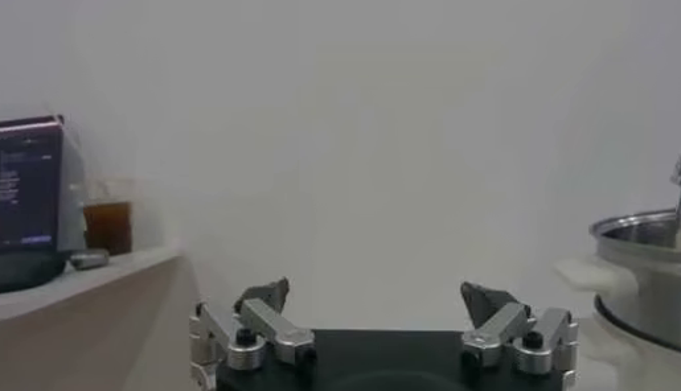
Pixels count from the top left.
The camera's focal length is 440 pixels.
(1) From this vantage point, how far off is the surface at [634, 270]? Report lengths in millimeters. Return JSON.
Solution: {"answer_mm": 329}
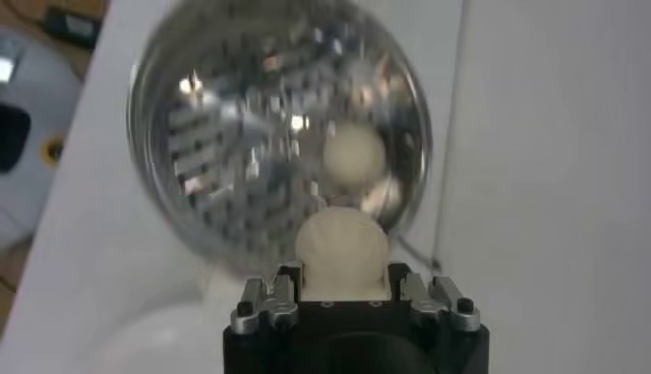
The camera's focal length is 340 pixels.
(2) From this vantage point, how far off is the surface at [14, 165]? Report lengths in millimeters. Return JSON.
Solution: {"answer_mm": 812}
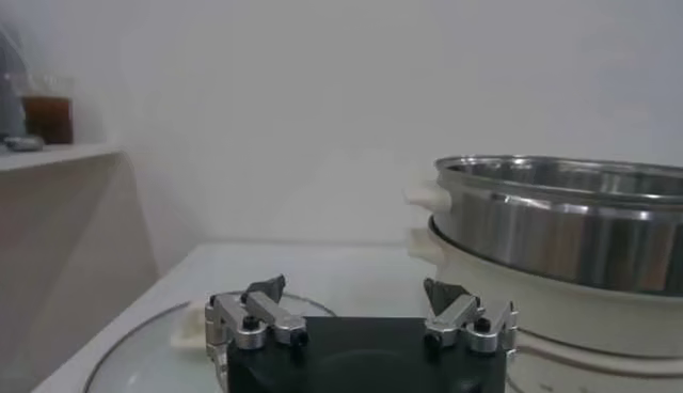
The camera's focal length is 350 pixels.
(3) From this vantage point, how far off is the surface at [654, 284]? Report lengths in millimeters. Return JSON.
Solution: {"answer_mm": 254}
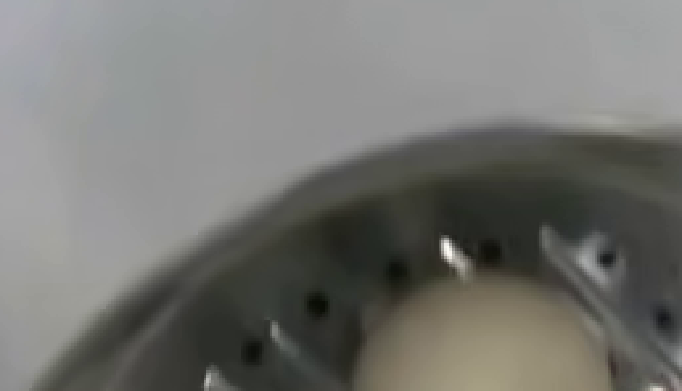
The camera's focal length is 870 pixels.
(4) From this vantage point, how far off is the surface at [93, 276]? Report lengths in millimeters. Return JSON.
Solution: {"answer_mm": 393}
